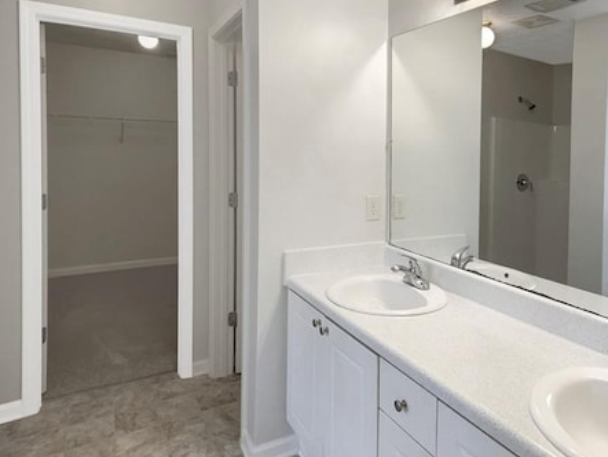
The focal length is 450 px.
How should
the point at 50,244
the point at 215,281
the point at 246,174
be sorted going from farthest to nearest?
1. the point at 50,244
2. the point at 215,281
3. the point at 246,174

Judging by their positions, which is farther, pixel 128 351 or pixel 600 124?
pixel 128 351

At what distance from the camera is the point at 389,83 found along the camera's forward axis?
7.23 ft

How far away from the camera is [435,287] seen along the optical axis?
1.83 meters

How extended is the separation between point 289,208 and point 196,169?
1.03 m

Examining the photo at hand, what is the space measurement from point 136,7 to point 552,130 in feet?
7.61

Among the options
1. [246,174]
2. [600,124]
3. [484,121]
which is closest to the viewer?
[600,124]

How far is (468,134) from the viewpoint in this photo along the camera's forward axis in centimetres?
183

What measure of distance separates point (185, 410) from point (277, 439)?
2.32 feet

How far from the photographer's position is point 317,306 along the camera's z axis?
1.74 meters

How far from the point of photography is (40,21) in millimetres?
2521

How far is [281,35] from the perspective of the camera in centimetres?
196

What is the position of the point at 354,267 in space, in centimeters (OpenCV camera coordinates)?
(25, 19, 219)

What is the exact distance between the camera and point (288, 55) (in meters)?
1.98

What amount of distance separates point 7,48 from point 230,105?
1.11 m

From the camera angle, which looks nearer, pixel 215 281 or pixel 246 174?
pixel 246 174

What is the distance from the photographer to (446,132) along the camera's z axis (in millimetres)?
1951

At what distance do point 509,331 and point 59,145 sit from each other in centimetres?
547

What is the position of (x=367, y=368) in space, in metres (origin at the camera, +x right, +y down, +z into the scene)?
(0.21, 0.45, 1.41)

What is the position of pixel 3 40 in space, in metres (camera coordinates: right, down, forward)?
(-1.48, -0.93, 2.44)

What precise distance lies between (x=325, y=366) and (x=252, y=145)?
0.99m

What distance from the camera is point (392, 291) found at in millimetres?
1990

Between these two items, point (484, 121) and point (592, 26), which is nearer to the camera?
point (592, 26)
